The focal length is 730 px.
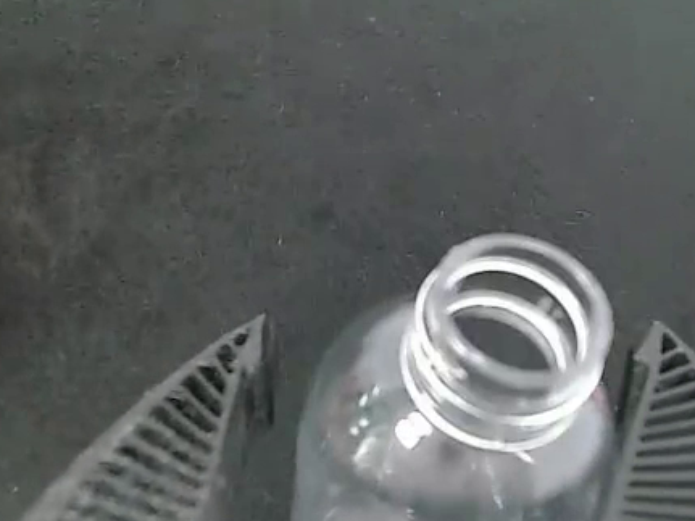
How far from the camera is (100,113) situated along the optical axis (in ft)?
0.71

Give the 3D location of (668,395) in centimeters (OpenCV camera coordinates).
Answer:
(4.7, 2.0, 10.8)

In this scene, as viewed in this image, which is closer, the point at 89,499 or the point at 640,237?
the point at 89,499

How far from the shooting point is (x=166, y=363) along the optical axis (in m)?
0.18

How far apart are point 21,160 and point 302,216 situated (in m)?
0.08

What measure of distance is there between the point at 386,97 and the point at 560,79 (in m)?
0.07

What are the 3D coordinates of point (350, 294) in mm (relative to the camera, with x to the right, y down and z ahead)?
(1, 9, 201)

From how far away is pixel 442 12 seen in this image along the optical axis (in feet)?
0.87

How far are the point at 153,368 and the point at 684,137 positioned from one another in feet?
0.64

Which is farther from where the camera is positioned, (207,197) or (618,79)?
(618,79)

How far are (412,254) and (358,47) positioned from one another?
82 mm

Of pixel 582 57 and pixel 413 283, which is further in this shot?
pixel 582 57

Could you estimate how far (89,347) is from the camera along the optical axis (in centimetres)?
17.9

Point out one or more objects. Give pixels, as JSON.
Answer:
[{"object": "bottle", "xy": [452, 475]}]

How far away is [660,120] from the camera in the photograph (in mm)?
260

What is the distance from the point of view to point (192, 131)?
21.9cm

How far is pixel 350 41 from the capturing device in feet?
0.82

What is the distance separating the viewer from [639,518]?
0.09 meters
